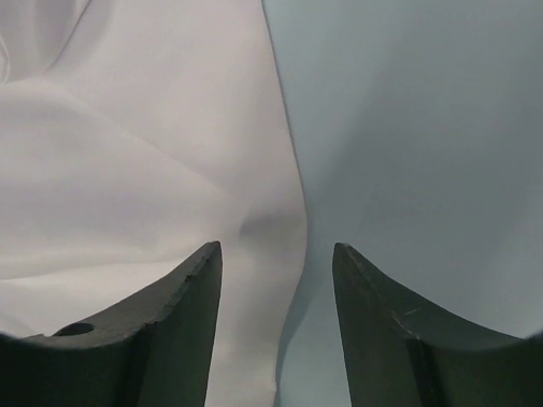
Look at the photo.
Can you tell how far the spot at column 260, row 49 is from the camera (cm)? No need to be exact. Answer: 17 centimeters
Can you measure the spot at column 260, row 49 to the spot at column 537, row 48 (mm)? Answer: 100 millimeters
